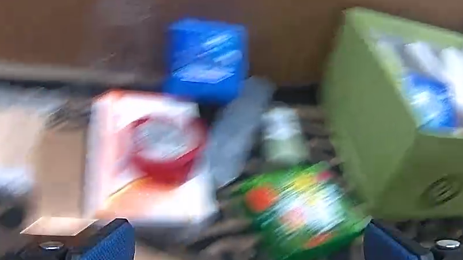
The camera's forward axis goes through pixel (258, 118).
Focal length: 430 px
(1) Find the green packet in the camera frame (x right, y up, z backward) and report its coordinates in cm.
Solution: (3.2, -5.7, -25.3)
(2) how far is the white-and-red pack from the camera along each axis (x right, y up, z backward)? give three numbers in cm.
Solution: (-4.3, -4.5, -23.8)
